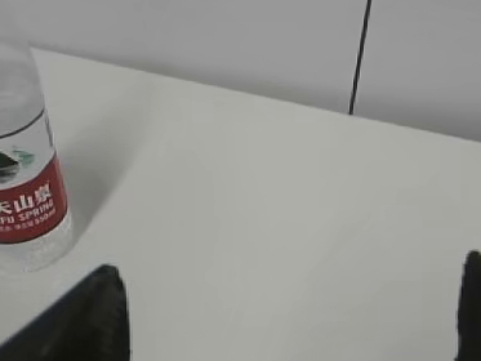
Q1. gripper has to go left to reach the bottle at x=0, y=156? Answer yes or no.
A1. Yes.

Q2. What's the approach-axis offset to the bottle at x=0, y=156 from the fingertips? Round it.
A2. Approx. 25 centimetres.

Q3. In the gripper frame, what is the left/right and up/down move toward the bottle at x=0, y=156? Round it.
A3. 17 centimetres left, then 7 centimetres down.

